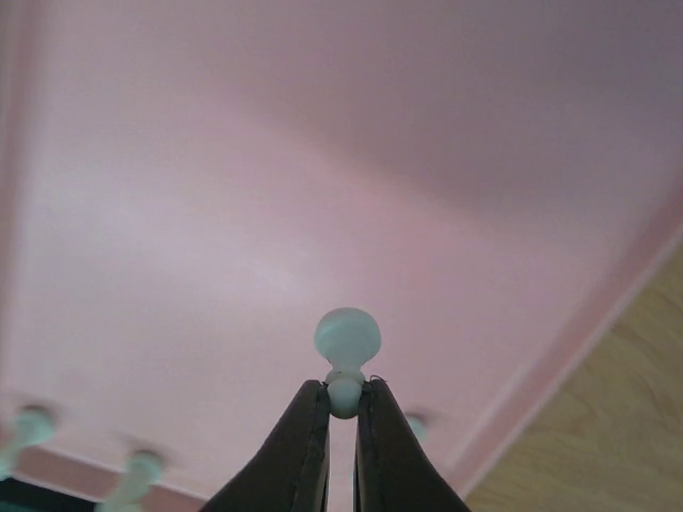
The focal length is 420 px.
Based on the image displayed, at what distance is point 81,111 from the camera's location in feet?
0.453

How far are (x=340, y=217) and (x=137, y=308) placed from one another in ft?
0.301

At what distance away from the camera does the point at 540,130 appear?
13.7 cm

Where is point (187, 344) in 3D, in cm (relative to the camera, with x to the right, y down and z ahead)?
(-6.5, 3.7, 17.5)

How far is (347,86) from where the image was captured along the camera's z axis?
0.438 feet

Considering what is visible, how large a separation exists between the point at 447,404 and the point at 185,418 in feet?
0.393

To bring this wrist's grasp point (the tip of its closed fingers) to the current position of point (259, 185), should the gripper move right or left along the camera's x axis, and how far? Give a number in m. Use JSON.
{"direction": "left", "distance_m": 0.030}

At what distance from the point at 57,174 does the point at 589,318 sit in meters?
0.206

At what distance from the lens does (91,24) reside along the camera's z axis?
0.127m

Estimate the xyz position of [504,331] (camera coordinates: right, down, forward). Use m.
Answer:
(0.065, 0.031, 0.168)

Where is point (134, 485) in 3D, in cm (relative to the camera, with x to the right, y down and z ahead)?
(-9.6, 10.7, 19.2)

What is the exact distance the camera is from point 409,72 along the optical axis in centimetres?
13.1

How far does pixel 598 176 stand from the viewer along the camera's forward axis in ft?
0.467

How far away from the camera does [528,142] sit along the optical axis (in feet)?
0.455

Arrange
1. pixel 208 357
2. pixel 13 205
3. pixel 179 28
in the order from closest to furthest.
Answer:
pixel 179 28 < pixel 13 205 < pixel 208 357

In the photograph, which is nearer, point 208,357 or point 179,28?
point 179,28

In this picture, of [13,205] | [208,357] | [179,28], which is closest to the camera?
[179,28]

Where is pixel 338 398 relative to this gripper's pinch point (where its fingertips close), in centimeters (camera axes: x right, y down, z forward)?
(-0.2, -0.3, -0.5)

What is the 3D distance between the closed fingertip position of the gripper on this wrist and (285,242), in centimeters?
7.5

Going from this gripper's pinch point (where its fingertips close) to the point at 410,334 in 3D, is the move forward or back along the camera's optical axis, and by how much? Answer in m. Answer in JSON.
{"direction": "forward", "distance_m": 0.074}

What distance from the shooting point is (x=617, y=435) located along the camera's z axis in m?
0.193

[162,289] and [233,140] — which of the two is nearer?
[233,140]

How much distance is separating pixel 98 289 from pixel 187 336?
39mm

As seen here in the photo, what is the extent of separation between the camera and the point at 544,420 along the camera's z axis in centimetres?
19.1

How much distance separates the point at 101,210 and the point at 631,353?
0.218 metres

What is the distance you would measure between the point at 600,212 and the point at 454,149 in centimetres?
5.8

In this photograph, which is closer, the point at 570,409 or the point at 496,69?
the point at 496,69
